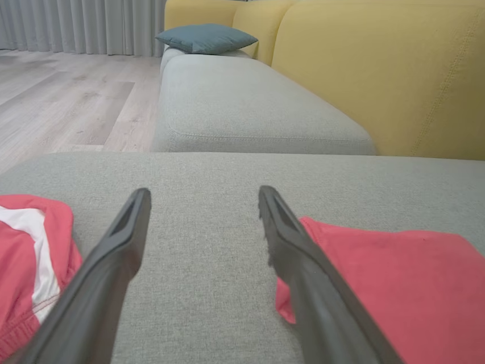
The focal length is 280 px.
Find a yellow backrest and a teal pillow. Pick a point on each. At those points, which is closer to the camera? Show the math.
Yellow backrest: at (431, 64), depth ≈ 60.1 cm
Teal pillow: at (199, 38), depth ≈ 159.3 cm
Compare the depths: 60.1 < 159.3
Closer: yellow backrest
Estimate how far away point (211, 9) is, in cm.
256.6
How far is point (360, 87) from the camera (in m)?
0.82
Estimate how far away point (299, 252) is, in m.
0.07
